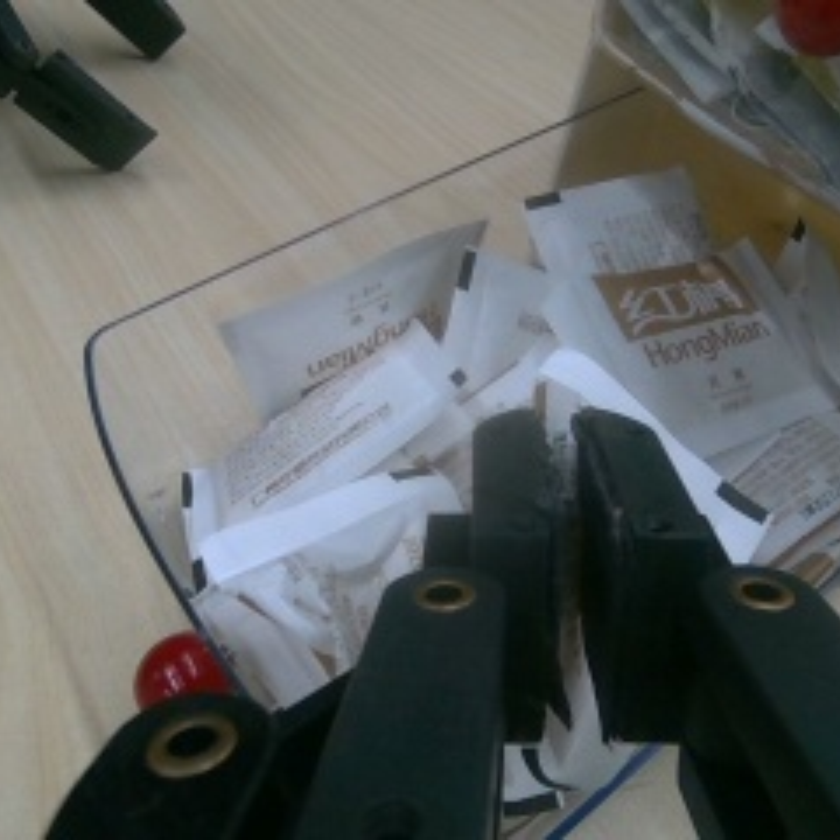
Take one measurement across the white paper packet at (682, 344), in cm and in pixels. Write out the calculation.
Real size ≈ 4.5 cm
Edges: (647, 271), (733, 447)
Size in the image = √((733 − 647)² + (447 − 271)²) = 196 px
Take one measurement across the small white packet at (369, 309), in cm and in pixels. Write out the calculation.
Real size ≈ 5.6 cm
Edges: (242, 373), (455, 268)
Size in the image = √((455 − 242)² + (373 − 268)²) = 237 px
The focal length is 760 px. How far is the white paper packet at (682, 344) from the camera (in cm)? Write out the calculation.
Distance from the camera = focal length × real size / size in the image = 760 × 4.5 / 196 = 17.4 cm
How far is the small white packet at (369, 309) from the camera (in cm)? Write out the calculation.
Distance from the camera = focal length × real size / size in the image = 760 × 5.6 / 237 = 18.0 cm
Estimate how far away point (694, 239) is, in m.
0.195
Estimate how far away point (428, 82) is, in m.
0.364
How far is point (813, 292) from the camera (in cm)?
18.3
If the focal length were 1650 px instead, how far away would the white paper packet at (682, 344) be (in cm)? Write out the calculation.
Distance from the camera = focal length × real size / size in the image = 1650 × 4.5 / 196 = 37.9 cm
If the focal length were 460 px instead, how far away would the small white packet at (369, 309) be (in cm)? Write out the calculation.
Distance from the camera = focal length × real size / size in the image = 460 × 5.6 / 237 = 10.9 cm
